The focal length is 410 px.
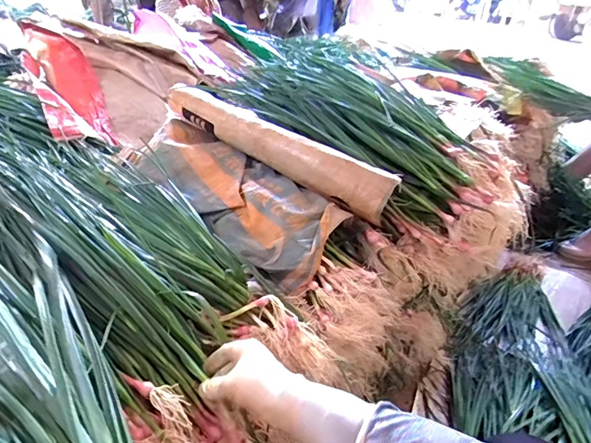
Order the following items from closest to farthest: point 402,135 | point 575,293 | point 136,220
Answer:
point 136,220
point 402,135
point 575,293

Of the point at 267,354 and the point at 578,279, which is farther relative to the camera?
the point at 578,279

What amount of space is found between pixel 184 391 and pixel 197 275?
15.3 centimetres

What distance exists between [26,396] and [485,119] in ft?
3.881

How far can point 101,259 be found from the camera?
1.711 feet

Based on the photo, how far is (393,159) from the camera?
734 mm

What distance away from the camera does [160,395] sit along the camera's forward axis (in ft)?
1.432

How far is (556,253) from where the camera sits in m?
1.781

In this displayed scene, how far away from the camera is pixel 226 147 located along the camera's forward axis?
0.750 metres

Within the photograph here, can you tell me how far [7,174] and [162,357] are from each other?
0.347m

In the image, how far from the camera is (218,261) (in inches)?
23.21

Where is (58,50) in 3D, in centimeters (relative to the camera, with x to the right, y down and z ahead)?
(-62.1, -44.7, 108.1)

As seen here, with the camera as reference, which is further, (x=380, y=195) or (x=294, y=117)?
(x=294, y=117)

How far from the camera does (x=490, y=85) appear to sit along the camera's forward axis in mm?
1431

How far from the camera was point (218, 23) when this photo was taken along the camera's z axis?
1423 mm

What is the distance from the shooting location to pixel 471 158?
0.759 meters

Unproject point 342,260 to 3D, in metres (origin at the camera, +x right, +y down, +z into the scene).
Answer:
(0.073, 0.061, 0.644)

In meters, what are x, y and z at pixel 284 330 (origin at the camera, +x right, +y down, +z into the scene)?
(-0.015, 0.142, 0.535)

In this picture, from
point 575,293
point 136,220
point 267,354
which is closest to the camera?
point 267,354

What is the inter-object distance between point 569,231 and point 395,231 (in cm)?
153.5

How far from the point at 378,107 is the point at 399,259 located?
0.291 m

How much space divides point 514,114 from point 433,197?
843mm

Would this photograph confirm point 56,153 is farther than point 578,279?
No
